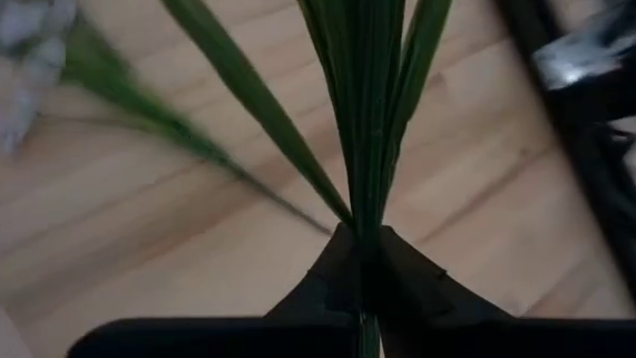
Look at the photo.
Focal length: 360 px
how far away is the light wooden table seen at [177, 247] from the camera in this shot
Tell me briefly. Maybe 11 inches.
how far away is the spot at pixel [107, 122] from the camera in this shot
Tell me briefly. Maybe 11 inches.
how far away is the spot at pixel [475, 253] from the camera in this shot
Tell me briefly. Maybe 15 inches.
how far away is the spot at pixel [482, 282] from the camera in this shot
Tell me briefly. Maybe 14 inches.
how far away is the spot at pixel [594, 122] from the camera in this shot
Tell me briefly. Maybe 15 inches.
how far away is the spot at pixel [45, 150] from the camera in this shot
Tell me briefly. Maybe 10 inches.
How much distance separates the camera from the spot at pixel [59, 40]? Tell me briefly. 10 inches, roughly.
